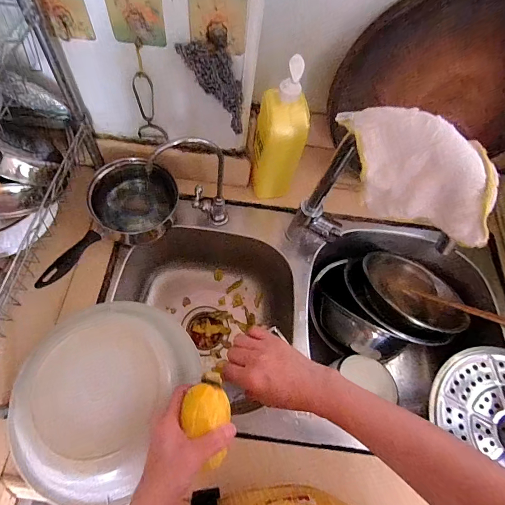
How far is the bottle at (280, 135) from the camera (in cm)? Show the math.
Opposite edges: (293, 54), (272, 199)
True size ≈ 26.3 cm
Size in the image = √((293 - 272)² + (199 - 54)²) = 147 px
Focal length ≈ 330 px
Distance = focal length · true size / size in the image = 330 · 26.3 / 147 = 59.0 cm
